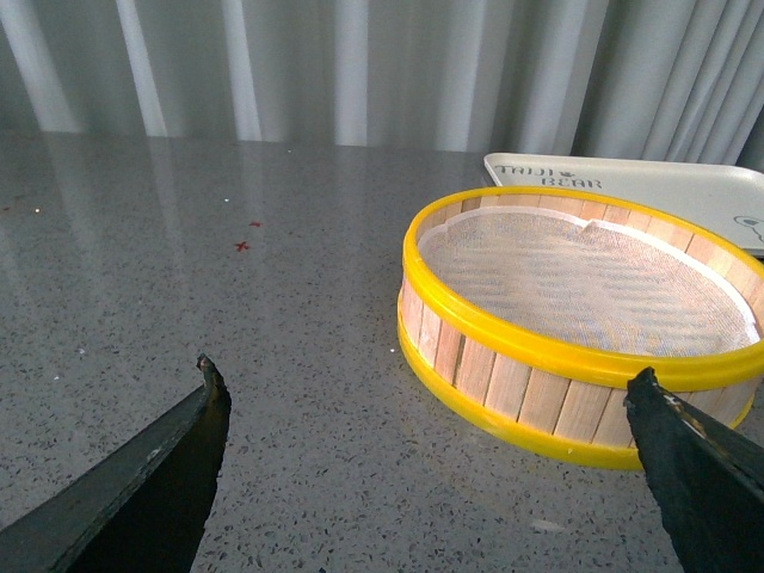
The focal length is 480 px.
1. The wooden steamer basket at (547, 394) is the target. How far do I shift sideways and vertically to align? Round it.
7 centimeters to the right, 8 centimeters down
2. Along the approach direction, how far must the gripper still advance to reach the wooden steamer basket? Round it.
9 centimeters
